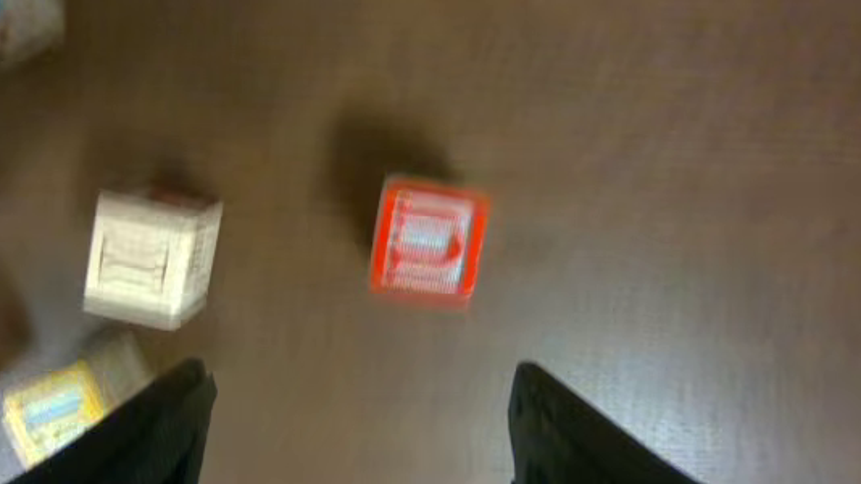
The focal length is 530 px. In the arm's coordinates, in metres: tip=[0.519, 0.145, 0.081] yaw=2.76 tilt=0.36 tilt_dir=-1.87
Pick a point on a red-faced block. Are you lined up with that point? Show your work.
Red-faced block: at (426, 239)
Spot straight below the gripper: (366, 276)
Gap right in the picture ≈ 0.019 m
Gap up in the picture ≈ 0.018 m
Picture right, in the arm's axes = (cos(yaw), sin(yaw)) = (cos(2.76), sin(2.76)) = (-0.928, 0.372)
Picture up, in the arm's axes = (-sin(yaw), cos(yaw)) = (-0.372, -0.928)
Move = gap right × picture right + gap up × picture up = 0.019 × (-0.928, 0.372) + 0.018 × (-0.372, -0.928) = (-0.024, -0.010) m
Goal = tip + move = (0.519, 0.145) + (-0.024, -0.010) = (0.495, 0.135) m
Distance to move = √((-0.024)² + (-0.010)²) = 0.026 m
Lined up (within 0.02 m)? 0.026 ≥ 0.02, so no
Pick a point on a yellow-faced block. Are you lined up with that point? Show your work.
Yellow-faced block: at (63, 407)
Spot straight below the gripper: (366, 276)
Gap right in the picture ≈ -0.094 m
Gap up in the picture ≈ -0.035 m
Picture right, in the arm's axes = (cos(yaw), sin(yaw)) = (cos(2.76), sin(2.76)) = (-0.928, 0.372)
Picture up, in the arm's axes = (-sin(yaw), cos(yaw)) = (-0.372, -0.928)
Move = gap right × picture right + gap up × picture up = -0.094 × (-0.928, 0.372) + (-0.035) × (-0.372, -0.928) = (0.100, -0.002) m
Goal = tip + move = (0.519, 0.145) + (0.100, -0.002) = (0.619, 0.143) m
Distance to move = √(0.100² + (-0.002)²) = 0.100 m
Lined up (within 0.02 m)? 0.100 ≥ 0.02, so no
